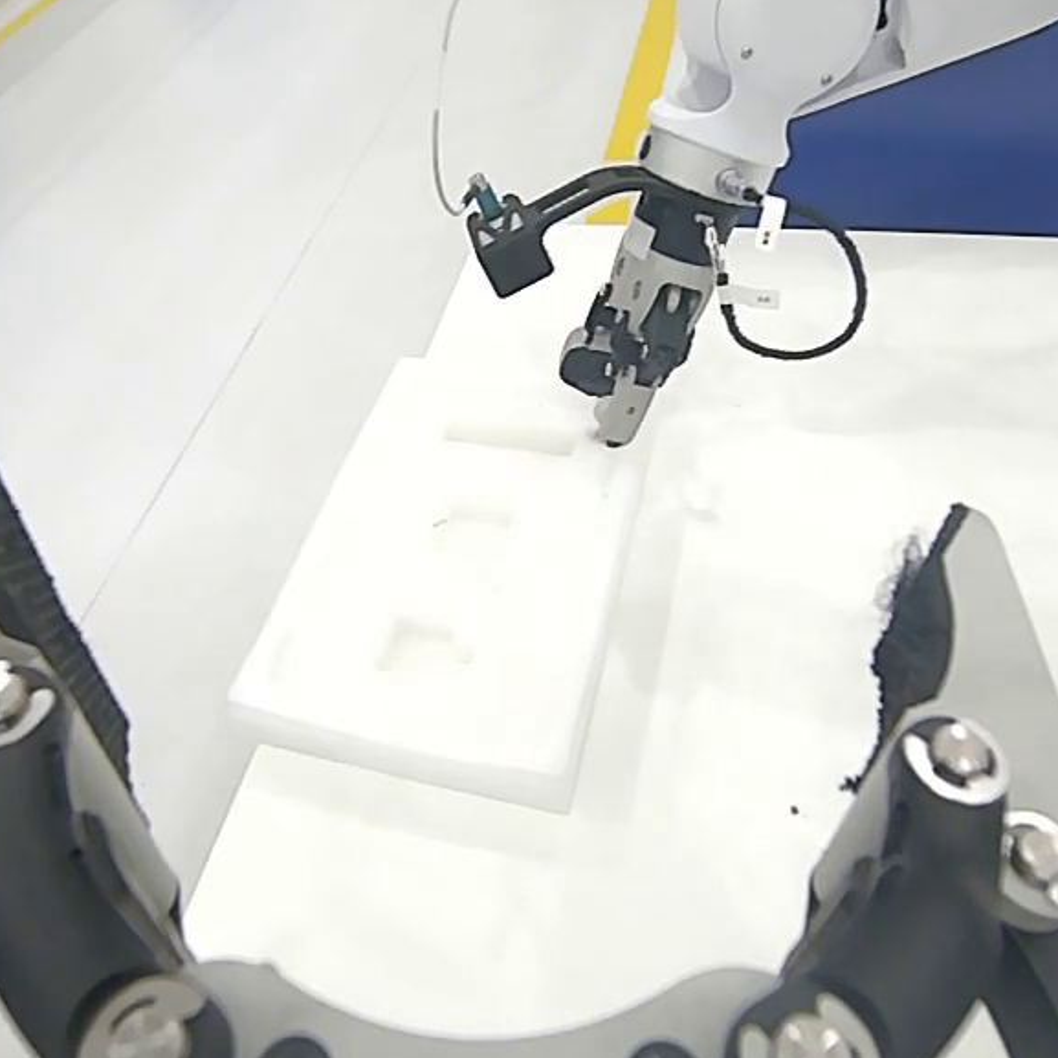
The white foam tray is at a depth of 52.4 cm.
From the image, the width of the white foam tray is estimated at 20.0 cm.
